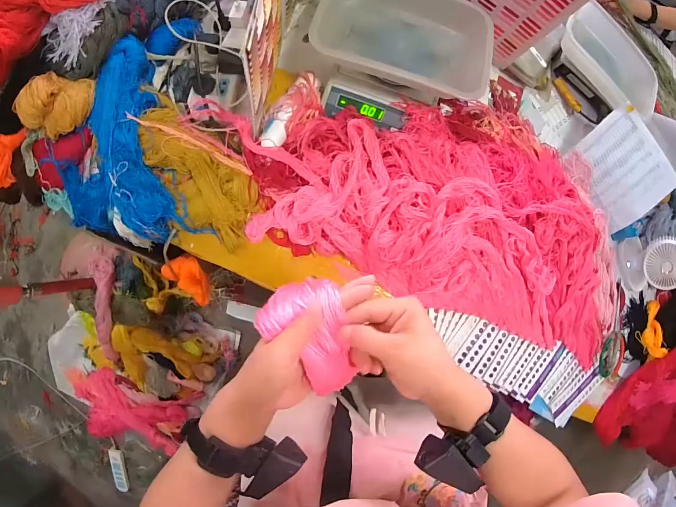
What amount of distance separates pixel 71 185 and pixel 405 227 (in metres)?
0.551

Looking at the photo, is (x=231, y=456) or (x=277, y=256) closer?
(x=231, y=456)

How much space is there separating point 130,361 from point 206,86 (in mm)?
887

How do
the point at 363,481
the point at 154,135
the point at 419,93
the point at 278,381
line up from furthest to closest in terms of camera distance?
the point at 419,93 → the point at 154,135 → the point at 363,481 → the point at 278,381

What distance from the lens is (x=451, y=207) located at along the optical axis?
0.538 metres

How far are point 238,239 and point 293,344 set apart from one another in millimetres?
347

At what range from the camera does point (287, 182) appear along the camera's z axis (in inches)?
22.83

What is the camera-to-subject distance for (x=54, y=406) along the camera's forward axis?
99.7 cm

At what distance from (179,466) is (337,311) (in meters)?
0.198

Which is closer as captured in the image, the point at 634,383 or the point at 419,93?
the point at 419,93

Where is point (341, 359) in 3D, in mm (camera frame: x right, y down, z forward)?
(3, 86, 293)

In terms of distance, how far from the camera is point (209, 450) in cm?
26.6

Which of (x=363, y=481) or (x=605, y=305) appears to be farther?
(x=605, y=305)

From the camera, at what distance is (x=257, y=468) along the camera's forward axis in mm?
284

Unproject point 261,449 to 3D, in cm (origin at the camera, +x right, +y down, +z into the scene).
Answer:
(-6.4, 17.1, 28.7)

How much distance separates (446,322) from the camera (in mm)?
623

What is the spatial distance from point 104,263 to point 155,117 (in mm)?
712

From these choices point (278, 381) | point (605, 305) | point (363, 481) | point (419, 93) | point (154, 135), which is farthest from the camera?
point (605, 305)

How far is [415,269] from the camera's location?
57.1 centimetres

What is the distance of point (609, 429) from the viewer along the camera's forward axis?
637mm

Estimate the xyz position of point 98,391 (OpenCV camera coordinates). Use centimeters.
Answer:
(-80.2, 47.3, 100.5)

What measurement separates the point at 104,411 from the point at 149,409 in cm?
17.4

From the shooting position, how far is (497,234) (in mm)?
556
